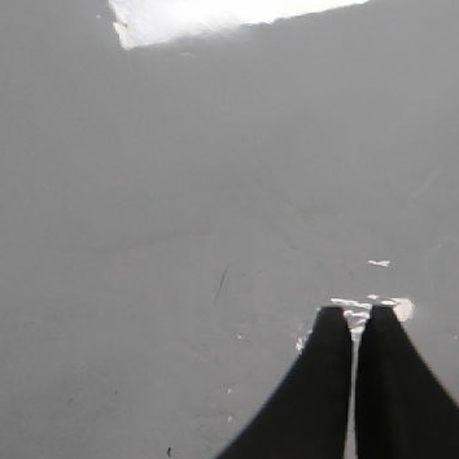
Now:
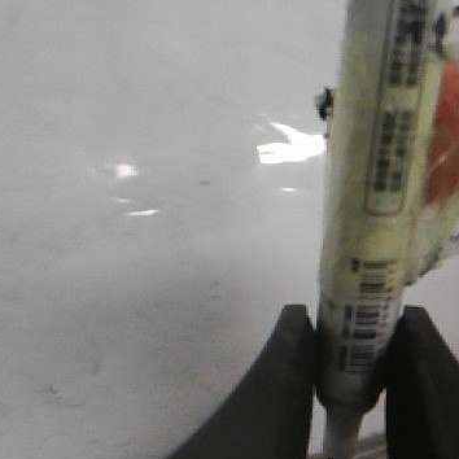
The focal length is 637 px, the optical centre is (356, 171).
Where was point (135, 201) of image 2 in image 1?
hidden
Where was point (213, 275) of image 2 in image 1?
hidden
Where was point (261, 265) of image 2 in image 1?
hidden
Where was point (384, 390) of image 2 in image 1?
on the gripper
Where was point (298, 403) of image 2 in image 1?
on the gripper
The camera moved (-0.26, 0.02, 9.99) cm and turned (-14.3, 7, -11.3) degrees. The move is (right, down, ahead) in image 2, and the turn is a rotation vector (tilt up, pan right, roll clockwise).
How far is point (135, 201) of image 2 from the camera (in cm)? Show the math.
Same point in image 1: hidden, so can't triangulate
Estimated depth ~ 16.8 cm
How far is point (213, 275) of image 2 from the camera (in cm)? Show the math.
Same point in image 1: hidden, so can't triangulate
Estimated depth ~ 17.8 cm
